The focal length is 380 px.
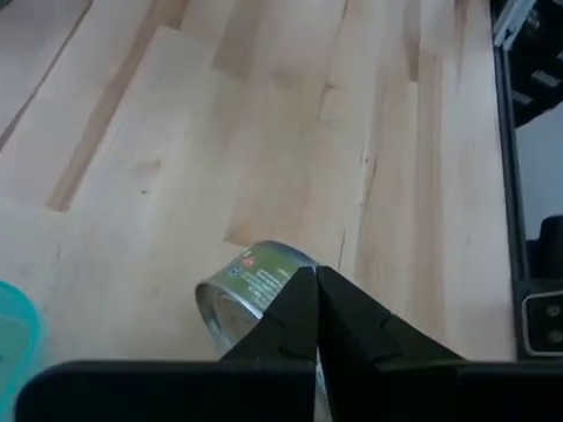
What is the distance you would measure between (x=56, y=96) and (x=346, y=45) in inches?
9.23

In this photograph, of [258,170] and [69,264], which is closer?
[69,264]

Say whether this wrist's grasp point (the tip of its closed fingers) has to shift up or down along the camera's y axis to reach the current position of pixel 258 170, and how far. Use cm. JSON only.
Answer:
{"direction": "up", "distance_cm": 4.7}

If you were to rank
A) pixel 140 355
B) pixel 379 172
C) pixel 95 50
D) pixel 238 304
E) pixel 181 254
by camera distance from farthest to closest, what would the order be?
pixel 379 172 > pixel 95 50 > pixel 181 254 > pixel 140 355 > pixel 238 304

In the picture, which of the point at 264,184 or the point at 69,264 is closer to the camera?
the point at 69,264

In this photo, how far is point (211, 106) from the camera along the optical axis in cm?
26.3

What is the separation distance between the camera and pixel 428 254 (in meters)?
0.283

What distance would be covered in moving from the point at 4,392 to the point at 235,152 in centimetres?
17.6

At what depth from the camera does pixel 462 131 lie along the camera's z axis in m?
0.349

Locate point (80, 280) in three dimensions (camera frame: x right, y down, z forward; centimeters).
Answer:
(-10.5, 3.6, 19.6)

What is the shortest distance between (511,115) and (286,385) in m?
0.438

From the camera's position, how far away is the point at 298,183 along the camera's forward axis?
0.265 meters

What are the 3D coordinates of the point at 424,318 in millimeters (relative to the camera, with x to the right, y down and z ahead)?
(99, 74, 261)

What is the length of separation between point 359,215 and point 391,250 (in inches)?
1.33

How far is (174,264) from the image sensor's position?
0.707ft

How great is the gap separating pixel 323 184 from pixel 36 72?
0.637ft

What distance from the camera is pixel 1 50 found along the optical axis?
225 millimetres

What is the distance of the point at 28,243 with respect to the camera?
19.4 cm

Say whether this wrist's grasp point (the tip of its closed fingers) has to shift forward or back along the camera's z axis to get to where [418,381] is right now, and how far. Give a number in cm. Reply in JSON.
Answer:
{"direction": "back", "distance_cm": 6.6}

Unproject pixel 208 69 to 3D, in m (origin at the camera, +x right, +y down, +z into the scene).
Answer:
(-0.053, -0.102, 0.273)

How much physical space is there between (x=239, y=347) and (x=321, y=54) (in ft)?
0.996

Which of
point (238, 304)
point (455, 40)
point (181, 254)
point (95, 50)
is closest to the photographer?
point (238, 304)

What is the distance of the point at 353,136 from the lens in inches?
11.79

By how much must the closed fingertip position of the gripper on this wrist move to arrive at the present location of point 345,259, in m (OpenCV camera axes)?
(0.033, 0.013, 0.147)

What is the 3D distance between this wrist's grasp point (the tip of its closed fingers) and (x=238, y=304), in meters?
0.047

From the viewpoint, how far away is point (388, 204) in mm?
287

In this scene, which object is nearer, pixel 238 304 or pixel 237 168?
pixel 238 304
